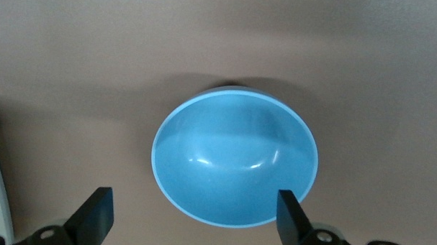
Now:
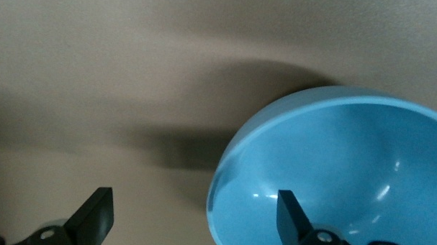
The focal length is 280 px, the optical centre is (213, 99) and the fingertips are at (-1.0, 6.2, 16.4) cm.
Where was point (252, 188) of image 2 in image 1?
[188, 154]
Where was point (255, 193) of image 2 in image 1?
[190, 158]
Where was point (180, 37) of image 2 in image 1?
[139, 62]
